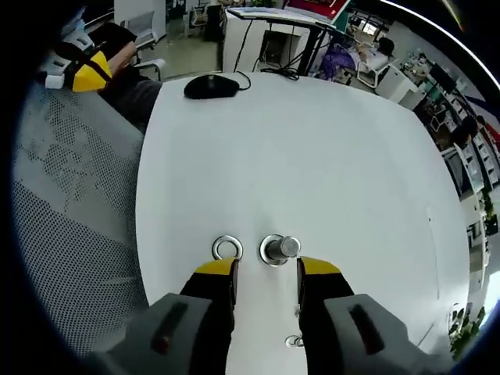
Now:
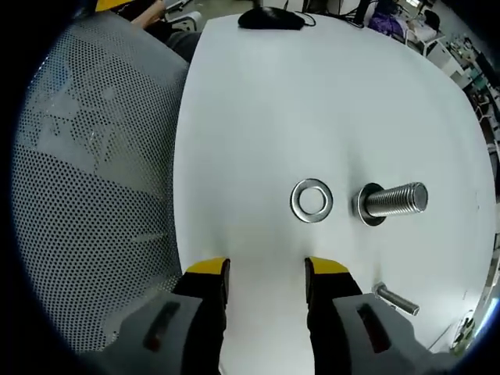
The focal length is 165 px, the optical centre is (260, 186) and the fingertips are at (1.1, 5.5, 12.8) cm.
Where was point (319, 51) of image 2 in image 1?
[249, 115]
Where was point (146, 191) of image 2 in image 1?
[115, 238]
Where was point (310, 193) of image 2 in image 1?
[226, 245]
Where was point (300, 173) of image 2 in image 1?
[218, 231]
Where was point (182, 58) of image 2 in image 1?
[138, 128]
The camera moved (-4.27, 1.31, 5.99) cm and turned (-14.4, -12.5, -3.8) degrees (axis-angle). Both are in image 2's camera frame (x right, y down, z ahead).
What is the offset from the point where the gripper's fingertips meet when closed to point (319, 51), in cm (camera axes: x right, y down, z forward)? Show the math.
Same point in image 1: (249, 115)
Lens distortion: too large to triangulate
Depth: about 16.5 cm
Right of the camera: about 8.5 cm
Down from the camera: about -19.3 cm
Offset = (right, down, depth) - fingertips = (8.5, -19.3, 16.5) - (1.1, 5.5, 12.8) = (7.4, -24.8, 3.7) cm
Is that point where the fingertips would close? no
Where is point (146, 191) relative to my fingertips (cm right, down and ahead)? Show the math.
Same point in image 1: (115, 238)
Lens distortion: too large to triangulate
Depth: about 14.0 cm
Right of the camera: about -11.7 cm
Down from the camera: about 0.6 cm
Offset = (right, down, depth) - fingertips = (-11.7, 0.6, 14.0) - (1.1, 5.5, 12.8) = (-12.8, -4.9, 1.2) cm
Is that point where the fingertips would close? no
